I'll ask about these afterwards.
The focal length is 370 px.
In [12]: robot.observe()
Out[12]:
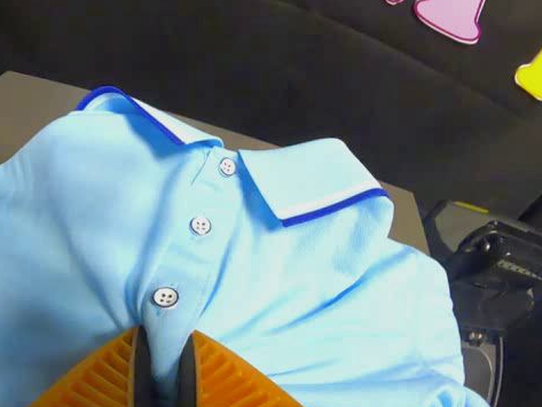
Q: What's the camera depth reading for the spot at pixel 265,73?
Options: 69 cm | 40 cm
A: 69 cm
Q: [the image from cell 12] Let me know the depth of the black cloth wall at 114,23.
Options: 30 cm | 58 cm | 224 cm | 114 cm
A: 58 cm
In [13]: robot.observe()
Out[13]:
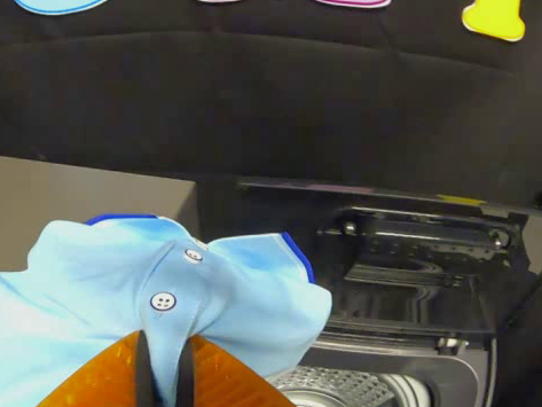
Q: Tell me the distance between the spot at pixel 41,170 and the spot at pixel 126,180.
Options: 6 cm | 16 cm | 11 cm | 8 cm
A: 11 cm
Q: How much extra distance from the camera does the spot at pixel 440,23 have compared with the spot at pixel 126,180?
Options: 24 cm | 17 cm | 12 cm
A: 24 cm
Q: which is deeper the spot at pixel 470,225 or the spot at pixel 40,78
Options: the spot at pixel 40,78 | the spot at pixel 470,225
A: the spot at pixel 40,78
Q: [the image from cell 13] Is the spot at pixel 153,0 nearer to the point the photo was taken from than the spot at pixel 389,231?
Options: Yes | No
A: No
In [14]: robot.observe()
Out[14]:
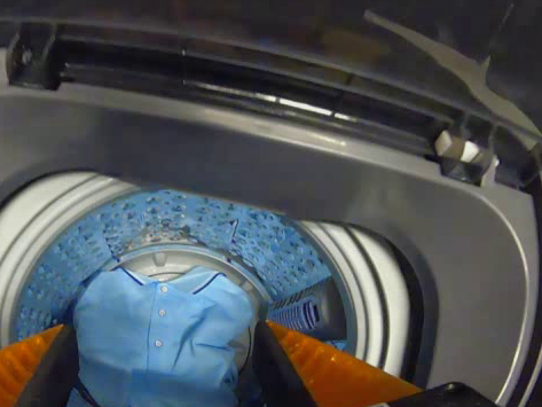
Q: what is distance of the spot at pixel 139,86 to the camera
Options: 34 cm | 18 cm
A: 18 cm
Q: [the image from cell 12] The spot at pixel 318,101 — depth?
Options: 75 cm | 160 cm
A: 75 cm
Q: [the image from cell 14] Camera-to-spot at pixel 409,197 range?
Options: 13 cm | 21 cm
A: 21 cm
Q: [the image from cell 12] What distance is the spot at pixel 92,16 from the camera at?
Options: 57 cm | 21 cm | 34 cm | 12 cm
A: 57 cm
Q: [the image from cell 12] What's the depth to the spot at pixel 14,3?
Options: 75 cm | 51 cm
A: 51 cm
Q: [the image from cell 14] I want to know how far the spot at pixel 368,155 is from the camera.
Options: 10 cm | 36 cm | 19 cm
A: 19 cm
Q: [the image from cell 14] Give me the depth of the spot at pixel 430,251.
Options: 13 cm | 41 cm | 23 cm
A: 23 cm
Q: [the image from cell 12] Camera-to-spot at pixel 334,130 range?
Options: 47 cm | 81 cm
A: 81 cm
